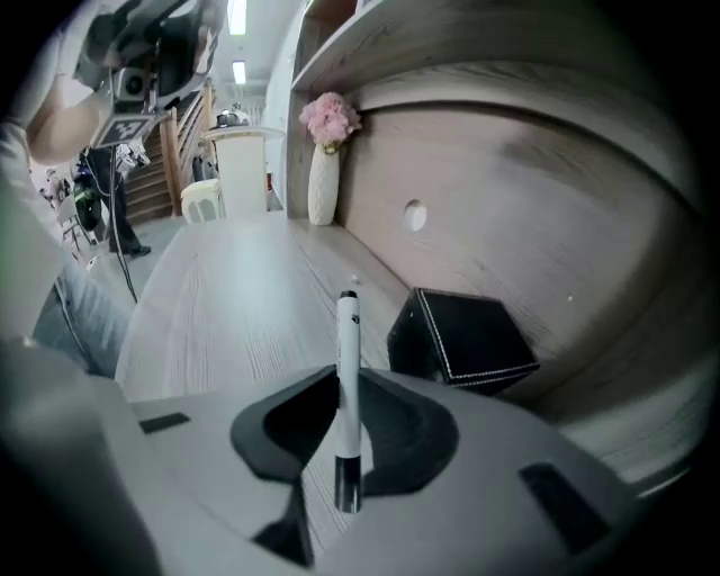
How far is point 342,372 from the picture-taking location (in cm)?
10.5

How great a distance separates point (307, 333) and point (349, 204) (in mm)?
342

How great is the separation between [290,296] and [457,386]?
21.7cm

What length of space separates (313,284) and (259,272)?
9.5 cm

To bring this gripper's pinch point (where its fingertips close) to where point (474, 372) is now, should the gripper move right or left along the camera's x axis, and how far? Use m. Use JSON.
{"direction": "right", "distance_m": 0.090}

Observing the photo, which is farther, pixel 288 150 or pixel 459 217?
pixel 288 150

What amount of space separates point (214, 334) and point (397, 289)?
27.2 centimetres

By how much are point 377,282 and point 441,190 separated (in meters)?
0.17

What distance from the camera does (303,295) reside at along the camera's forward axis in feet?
0.79

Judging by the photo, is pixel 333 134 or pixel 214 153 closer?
pixel 333 134

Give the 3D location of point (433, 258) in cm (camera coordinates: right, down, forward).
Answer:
(12.4, -4.2, 23.6)

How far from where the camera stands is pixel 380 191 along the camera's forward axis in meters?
0.30

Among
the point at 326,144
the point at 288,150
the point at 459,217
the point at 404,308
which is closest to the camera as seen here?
the point at 404,308

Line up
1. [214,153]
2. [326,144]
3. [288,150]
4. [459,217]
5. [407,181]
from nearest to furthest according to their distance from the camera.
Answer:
[459,217] → [407,181] → [326,144] → [288,150] → [214,153]

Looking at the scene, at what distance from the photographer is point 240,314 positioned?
19.7 cm

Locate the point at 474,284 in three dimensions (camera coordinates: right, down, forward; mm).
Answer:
(157, -3, 187)

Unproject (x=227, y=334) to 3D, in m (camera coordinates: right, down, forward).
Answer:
(-0.145, 0.057, 0.173)

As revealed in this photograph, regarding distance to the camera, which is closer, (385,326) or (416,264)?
(385,326)

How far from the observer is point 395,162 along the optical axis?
0.25m

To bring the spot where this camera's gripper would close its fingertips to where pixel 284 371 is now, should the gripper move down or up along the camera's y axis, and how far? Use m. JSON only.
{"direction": "down", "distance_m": 0.034}

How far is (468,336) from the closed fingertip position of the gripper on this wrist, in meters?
0.10

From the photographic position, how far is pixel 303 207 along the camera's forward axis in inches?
17.58

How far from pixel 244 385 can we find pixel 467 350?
19.7 centimetres

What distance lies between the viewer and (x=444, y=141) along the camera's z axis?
0.537 feet

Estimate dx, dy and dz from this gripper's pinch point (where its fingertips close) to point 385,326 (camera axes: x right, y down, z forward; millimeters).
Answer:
(53, 0, 113)

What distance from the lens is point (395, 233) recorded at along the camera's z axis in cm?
29.6

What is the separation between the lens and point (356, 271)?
0.30 meters
